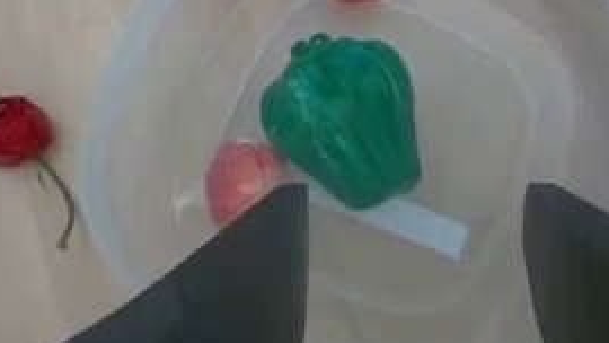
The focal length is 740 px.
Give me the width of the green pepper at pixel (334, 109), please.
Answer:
1.8 inches
